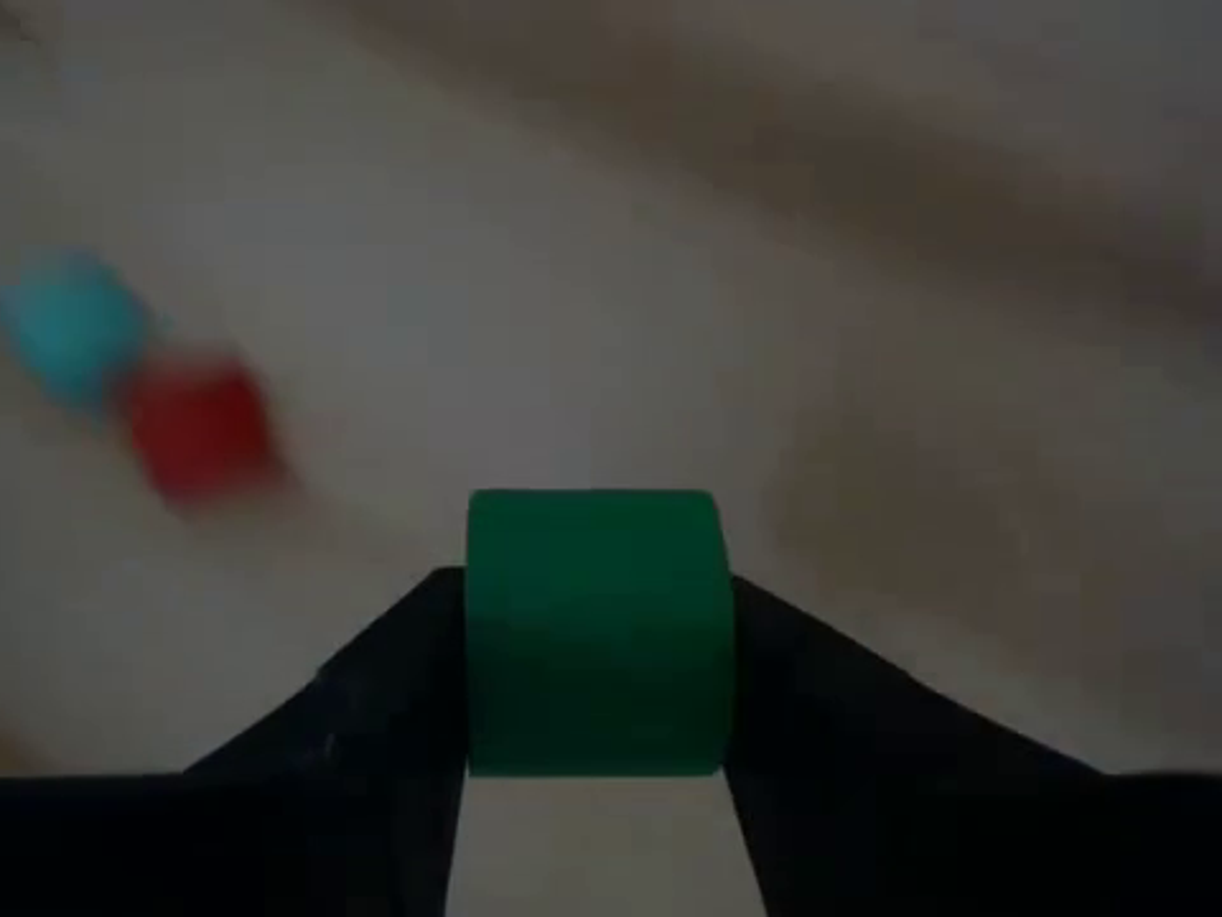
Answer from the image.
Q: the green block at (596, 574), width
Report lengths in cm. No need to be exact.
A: 3 centimeters
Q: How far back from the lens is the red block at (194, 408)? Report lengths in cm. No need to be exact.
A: 21 centimeters
